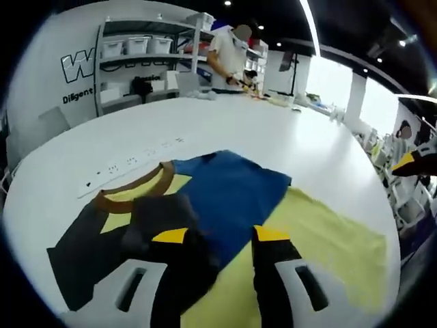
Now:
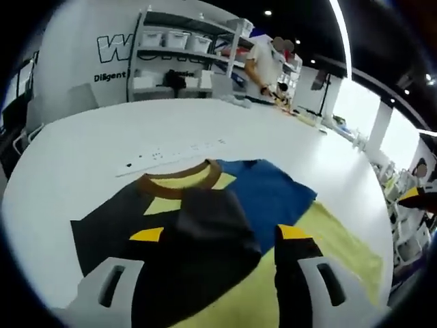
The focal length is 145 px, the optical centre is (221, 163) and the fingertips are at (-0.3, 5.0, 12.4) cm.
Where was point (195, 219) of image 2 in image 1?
[143, 231]
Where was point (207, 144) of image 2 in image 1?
[166, 144]
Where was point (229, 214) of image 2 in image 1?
[179, 219]
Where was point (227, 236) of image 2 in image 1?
[177, 246]
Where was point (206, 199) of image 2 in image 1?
[156, 208]
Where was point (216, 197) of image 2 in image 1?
[167, 203]
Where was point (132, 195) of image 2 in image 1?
[90, 215]
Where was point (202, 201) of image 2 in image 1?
[151, 210]
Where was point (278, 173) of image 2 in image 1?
[242, 163]
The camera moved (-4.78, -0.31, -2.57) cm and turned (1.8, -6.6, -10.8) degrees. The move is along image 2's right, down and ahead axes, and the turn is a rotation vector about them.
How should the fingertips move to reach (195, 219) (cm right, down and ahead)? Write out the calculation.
In image 1: (143, 231)
Lens distortion: too large to triangulate
Estimated depth ≈ 15.5 cm
Right of the camera ≈ -2.9 cm
Down from the camera ≈ 6.3 cm
Offset = (right, down, depth) - fingertips = (-2.9, 6.3, 15.5) - (-0.3, 5.0, 12.4) = (-2.6, 1.3, 3.1) cm
Between the fingers? no
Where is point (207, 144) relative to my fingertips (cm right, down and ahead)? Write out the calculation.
In image 1: (166, 144)
Lens distortion: too large to triangulate
Estimated depth ≈ 34.0 cm
Right of the camera ≈ -3.2 cm
Down from the camera ≈ -4.6 cm
Offset = (right, down, depth) - fingertips = (-3.2, -4.6, 34.0) - (-0.3, 5.0, 12.4) = (-2.9, -9.6, 21.6) cm
Between the fingers? no
